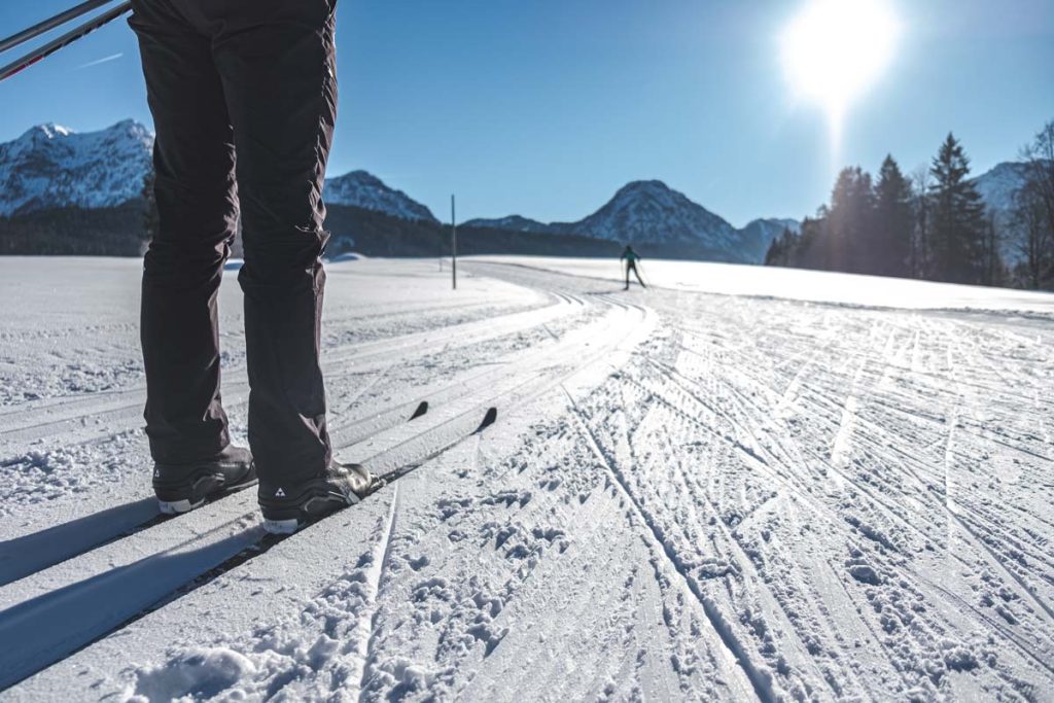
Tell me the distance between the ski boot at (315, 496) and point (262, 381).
roughly 0.28 metres

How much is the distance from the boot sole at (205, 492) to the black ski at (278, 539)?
roughly 0.22 metres

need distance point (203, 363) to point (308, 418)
roughly 0.29 metres

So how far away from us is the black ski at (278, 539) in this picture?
roughly 1.45 metres

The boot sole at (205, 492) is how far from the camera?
roughly 1.50 metres

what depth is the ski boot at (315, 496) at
roughly 1.46 metres

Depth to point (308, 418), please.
roughly 1.46 metres

